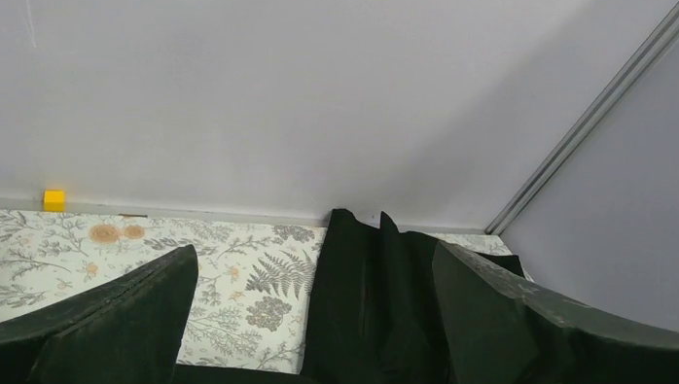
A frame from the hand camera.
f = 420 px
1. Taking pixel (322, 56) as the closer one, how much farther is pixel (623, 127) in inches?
Approx. 9.6 inches.
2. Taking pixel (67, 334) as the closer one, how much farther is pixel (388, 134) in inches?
Approx. 26.5 inches.
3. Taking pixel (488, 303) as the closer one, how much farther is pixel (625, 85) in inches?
Approx. 28.7 inches.
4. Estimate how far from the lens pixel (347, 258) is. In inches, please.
Approx. 29.1 inches.
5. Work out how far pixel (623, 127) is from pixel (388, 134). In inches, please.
Approx. 19.0 inches.
